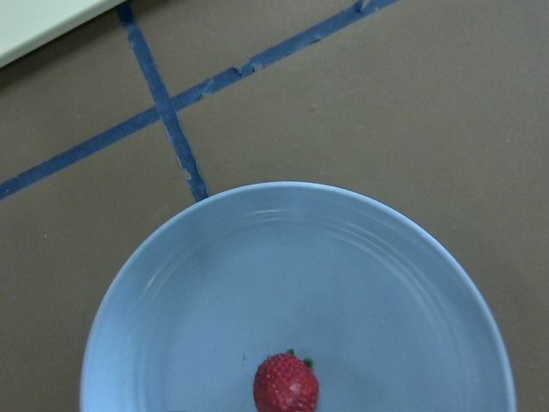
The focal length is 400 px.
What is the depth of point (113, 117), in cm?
24.4
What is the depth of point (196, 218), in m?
0.201
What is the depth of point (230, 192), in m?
0.197
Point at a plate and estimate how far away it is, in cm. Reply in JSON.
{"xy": [266, 269], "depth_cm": 21.1}
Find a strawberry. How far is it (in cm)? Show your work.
Position in the image: (285, 382)
Edges: (254, 381), (316, 381)
Size in pixels = 316 - 254 = 62 px
Physical size ≈ 3.2 cm
Depth = focal length * physical size / size in pixels = 400 * 3.2 / 62 = 20.6 cm
